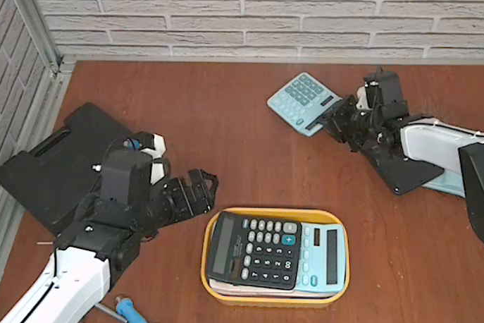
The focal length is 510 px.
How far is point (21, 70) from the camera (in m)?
1.128
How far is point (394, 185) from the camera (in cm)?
98.7
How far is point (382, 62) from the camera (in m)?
1.255
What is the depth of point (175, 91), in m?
1.174
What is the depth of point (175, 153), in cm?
106.5
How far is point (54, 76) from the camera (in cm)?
125.1
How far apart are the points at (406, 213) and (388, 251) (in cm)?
9.1
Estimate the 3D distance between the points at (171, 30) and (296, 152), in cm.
42.4
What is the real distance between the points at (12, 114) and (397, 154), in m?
0.808
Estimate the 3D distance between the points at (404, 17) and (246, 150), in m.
0.480
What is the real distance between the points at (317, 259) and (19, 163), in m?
0.591
